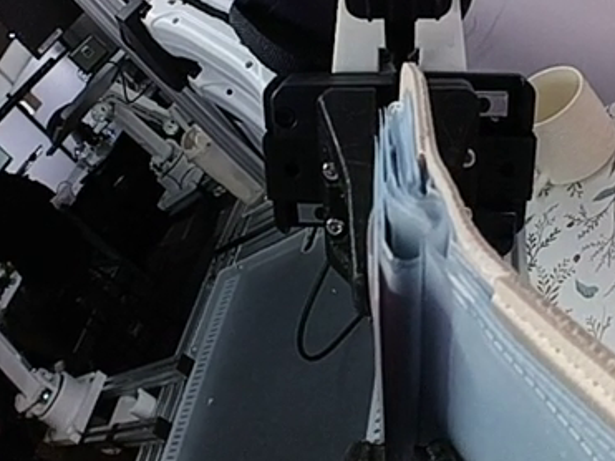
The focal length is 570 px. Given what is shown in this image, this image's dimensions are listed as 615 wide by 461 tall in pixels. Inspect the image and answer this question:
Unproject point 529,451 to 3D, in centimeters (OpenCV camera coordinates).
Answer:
(2.8, 2.9, 6.6)

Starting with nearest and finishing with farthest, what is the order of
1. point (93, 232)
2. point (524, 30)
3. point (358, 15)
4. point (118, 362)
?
point (358, 15), point (524, 30), point (118, 362), point (93, 232)

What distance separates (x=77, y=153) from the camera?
371.3 centimetres

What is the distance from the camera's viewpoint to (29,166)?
3403 millimetres

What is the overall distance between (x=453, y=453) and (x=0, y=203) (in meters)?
3.117

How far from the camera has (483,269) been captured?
2.78 inches

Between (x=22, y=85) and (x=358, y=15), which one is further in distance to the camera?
(x=22, y=85)

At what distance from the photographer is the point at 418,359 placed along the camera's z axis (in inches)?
3.39

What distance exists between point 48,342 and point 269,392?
2713 mm

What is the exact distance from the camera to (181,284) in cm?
328.2

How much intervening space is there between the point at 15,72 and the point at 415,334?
4.663 m

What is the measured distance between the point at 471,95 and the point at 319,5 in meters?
0.112

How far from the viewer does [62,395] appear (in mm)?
968

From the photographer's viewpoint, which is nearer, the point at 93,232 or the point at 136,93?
the point at 136,93

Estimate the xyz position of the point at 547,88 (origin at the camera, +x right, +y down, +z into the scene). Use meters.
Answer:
(0.245, -0.144, 0.529)

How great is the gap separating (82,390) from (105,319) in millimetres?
2494

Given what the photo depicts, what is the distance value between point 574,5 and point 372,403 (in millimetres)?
490

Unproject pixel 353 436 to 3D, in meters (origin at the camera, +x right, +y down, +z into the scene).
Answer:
(0.041, 0.205, 0.535)

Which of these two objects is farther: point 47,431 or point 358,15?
point 47,431

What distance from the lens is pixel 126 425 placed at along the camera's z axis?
33.29 inches

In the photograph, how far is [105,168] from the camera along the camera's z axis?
3.691m

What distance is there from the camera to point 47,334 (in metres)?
2.952

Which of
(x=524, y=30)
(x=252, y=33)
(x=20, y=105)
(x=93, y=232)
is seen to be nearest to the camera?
(x=252, y=33)
